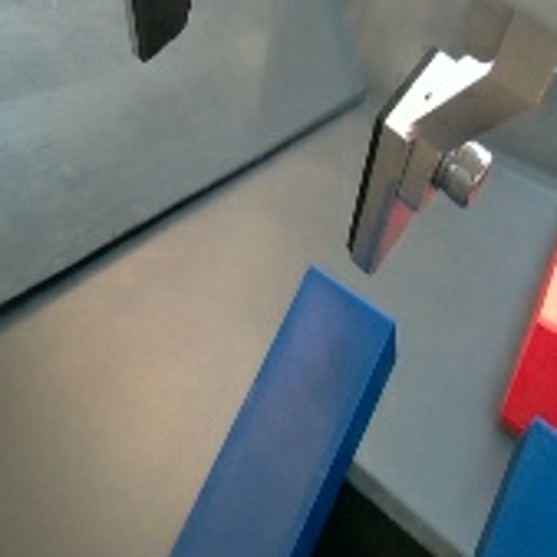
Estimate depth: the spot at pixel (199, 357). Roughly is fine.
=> about 272mm
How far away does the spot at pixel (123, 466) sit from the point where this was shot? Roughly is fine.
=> about 221mm
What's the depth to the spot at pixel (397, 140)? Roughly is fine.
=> about 107mm
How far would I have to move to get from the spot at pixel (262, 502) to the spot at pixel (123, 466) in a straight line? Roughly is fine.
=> about 94mm
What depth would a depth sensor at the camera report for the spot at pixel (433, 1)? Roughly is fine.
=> about 525mm
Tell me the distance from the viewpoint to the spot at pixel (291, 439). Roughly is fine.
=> about 155mm
